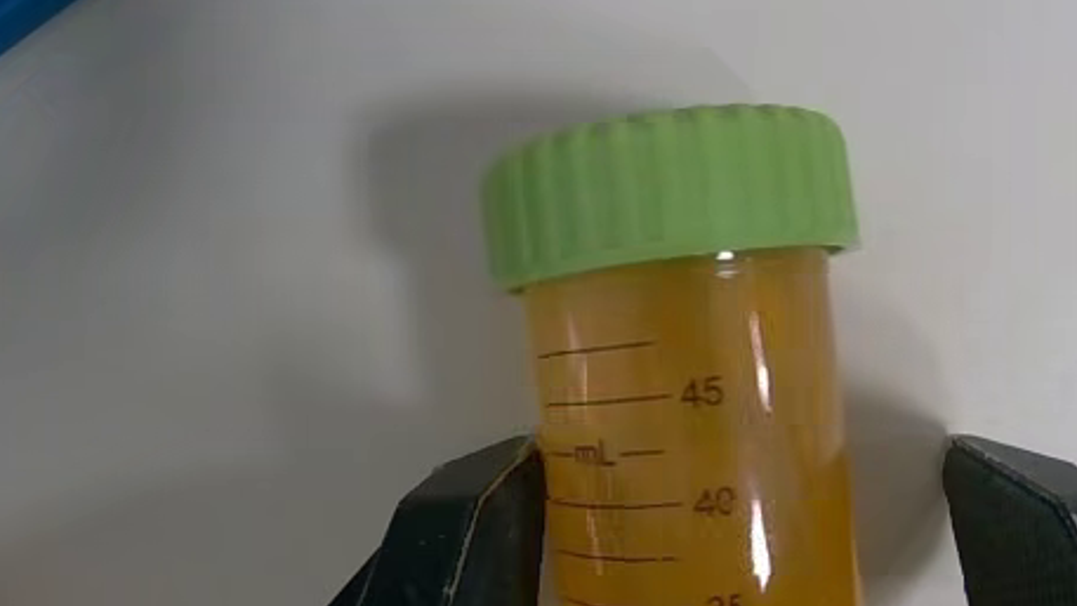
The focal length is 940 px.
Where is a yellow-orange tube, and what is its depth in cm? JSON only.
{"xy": [698, 602], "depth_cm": 8.8}
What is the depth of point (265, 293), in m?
0.11
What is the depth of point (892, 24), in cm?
10.7
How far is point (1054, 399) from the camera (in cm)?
10.6
